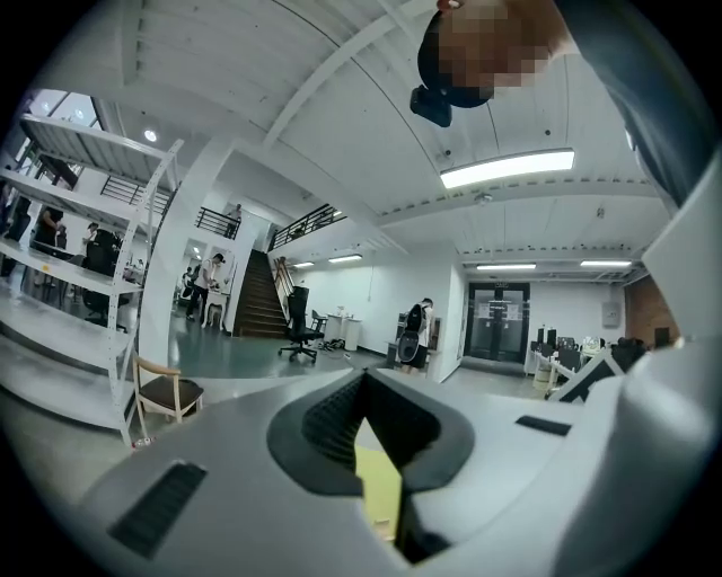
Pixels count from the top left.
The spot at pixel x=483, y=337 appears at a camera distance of 4.08 metres.
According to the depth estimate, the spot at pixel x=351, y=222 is 2.97 metres from the camera.
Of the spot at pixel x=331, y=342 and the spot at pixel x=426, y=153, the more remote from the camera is the spot at pixel x=331, y=342.
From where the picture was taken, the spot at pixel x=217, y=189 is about 4.07 metres away.
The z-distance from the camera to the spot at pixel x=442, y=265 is 3.04 metres.
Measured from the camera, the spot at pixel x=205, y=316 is 2.51 metres away.
